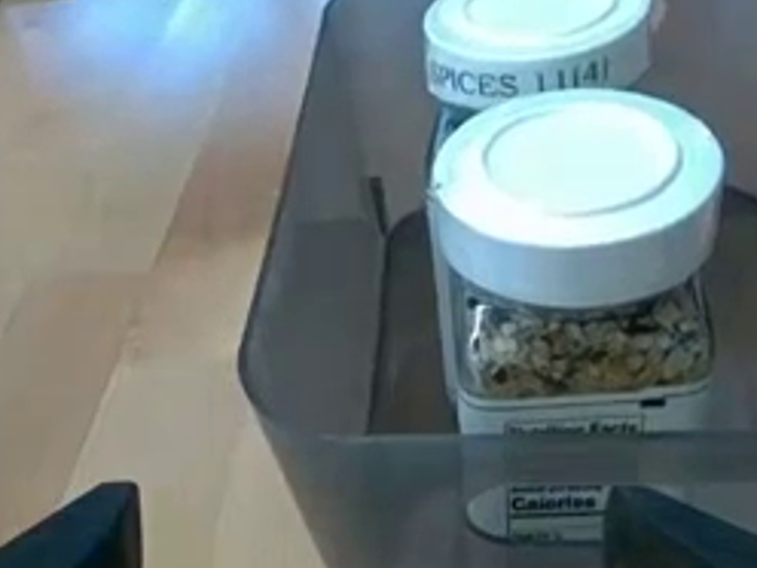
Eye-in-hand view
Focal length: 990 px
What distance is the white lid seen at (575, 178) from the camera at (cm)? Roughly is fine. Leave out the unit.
15
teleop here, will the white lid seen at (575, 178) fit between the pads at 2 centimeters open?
nope
